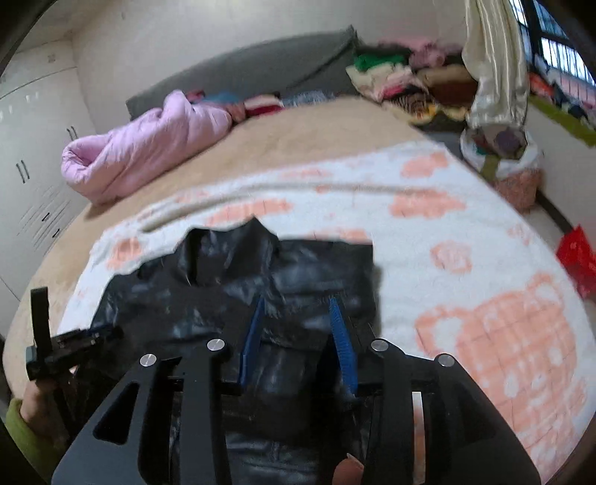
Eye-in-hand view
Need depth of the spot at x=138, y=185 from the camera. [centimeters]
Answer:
82
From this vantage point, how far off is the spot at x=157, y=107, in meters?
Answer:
1.53
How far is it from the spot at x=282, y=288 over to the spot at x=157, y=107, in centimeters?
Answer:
222
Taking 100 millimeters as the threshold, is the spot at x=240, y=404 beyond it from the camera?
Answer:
Yes
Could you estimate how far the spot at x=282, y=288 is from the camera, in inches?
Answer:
10
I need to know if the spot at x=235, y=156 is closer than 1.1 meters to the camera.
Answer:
Yes
